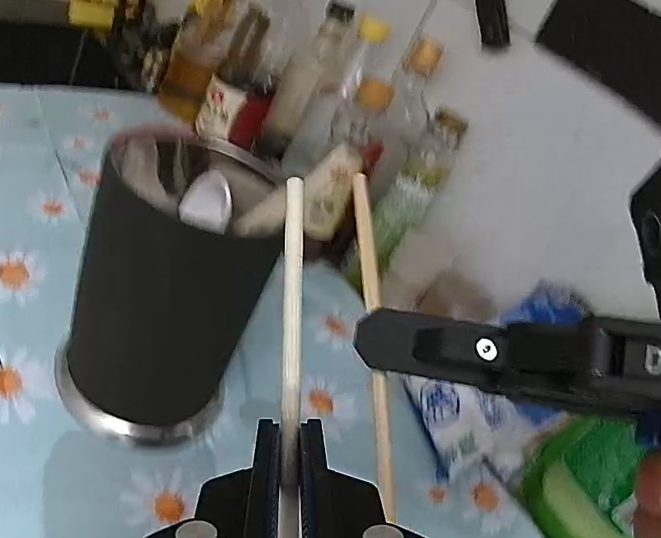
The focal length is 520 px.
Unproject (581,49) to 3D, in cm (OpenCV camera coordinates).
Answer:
(22.6, -19.8, 39.4)

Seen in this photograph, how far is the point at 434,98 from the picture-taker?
0.522 m

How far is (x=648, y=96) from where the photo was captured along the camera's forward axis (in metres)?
0.357

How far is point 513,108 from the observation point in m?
0.458

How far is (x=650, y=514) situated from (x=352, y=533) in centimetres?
12.8

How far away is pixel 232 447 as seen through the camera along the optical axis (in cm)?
32.3

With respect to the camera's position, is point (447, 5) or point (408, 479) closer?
point (408, 479)

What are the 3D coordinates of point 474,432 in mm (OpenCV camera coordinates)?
(120, 132, 399)

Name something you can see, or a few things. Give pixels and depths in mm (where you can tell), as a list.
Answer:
- dark utensil cup [165, 301]: 237 mm
- pale chopstick [292, 293]
- tan wooden chopstick [372, 284]

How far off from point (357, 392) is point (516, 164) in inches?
10.13

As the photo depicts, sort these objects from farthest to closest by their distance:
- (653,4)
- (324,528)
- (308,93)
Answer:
(308,93), (653,4), (324,528)

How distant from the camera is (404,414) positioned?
1.393 ft

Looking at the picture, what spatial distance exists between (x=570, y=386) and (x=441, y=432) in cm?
30.2

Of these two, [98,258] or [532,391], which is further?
[98,258]

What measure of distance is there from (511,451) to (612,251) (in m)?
0.192

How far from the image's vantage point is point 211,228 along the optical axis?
217mm

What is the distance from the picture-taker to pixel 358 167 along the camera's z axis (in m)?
0.495

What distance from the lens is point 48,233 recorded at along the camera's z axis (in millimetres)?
402
